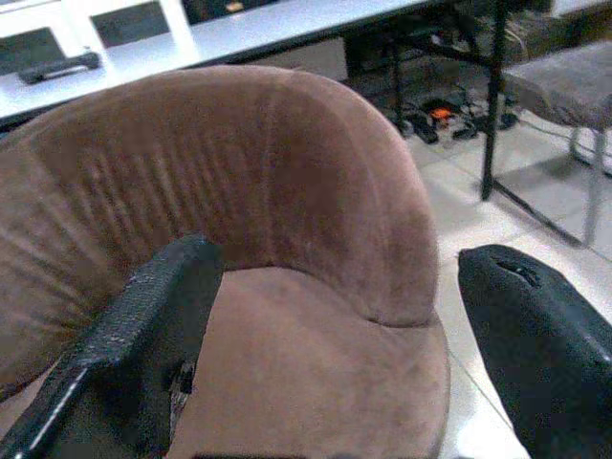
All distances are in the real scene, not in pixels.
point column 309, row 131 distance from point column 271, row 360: 0.347 m.
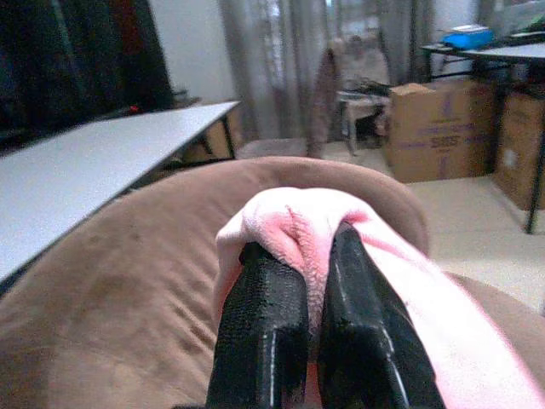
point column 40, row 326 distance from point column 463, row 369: 0.412 m.
